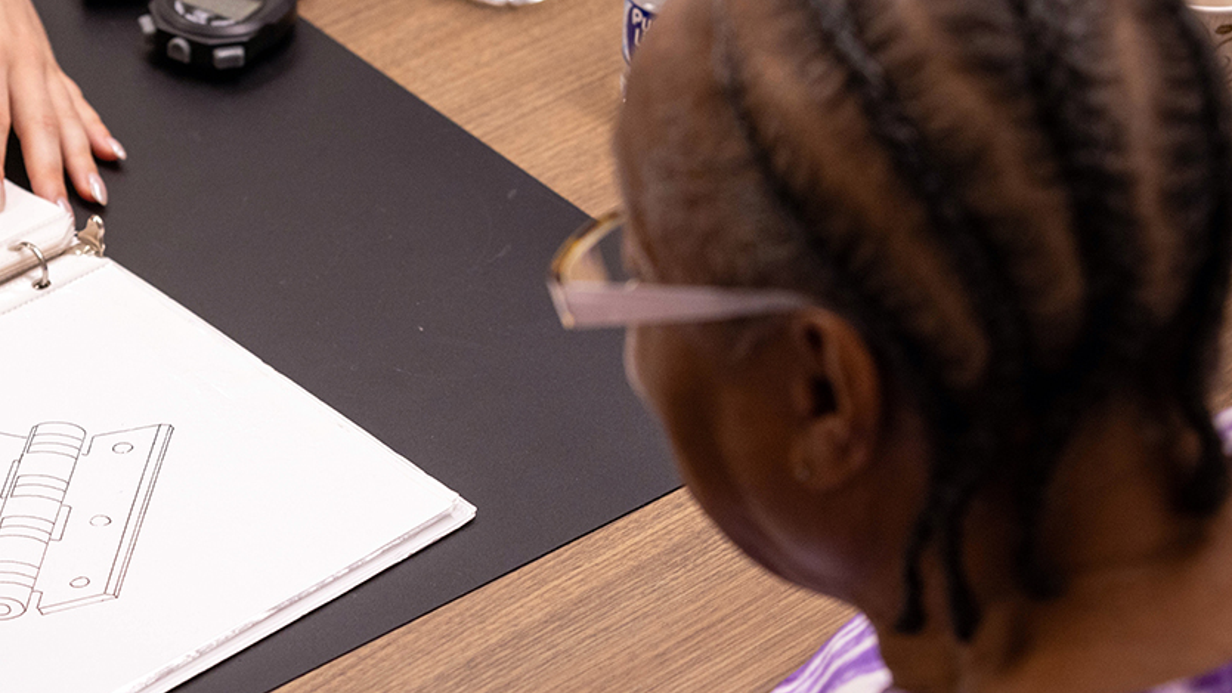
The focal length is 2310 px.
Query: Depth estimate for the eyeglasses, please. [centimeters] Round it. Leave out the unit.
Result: 77
